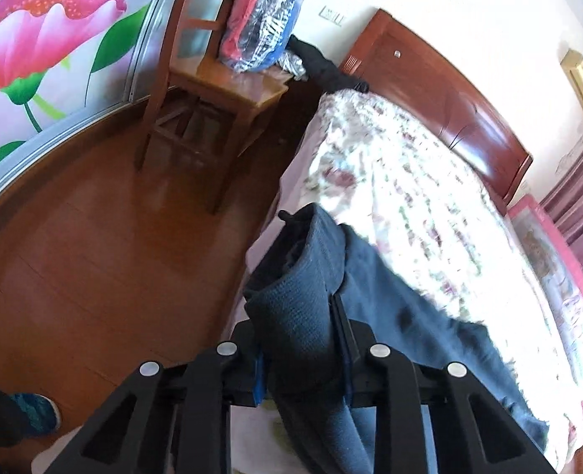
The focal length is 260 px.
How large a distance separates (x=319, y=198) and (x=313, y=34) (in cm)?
160.9

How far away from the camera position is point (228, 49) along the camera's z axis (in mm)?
738

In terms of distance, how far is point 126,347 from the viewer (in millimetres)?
500

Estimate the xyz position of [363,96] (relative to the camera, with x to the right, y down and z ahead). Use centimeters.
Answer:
(35.4, -70.9, 111.9)

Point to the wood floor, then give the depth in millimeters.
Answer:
(92,272), 558 millimeters

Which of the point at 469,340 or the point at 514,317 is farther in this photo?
the point at 514,317

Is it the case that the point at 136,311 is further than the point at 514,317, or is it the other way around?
the point at 136,311

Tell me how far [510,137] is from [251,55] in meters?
2.036

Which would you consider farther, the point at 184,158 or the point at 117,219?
the point at 184,158

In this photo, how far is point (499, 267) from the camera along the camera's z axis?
571 millimetres

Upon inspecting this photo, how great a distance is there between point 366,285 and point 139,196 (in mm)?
857

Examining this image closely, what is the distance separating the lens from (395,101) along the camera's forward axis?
1.407 metres

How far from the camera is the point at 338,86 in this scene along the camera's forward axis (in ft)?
3.636

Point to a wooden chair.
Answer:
(218, 84)

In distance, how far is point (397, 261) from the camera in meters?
0.288

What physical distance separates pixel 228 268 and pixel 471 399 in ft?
2.582

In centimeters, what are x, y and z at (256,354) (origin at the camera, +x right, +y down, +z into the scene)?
(-1.1, 3.8, 7.6)

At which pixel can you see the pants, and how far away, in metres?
(297, 293), 0.082 metres

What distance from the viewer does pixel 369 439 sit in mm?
116

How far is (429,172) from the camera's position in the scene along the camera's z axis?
79.2 centimetres

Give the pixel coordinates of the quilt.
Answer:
(406, 168)
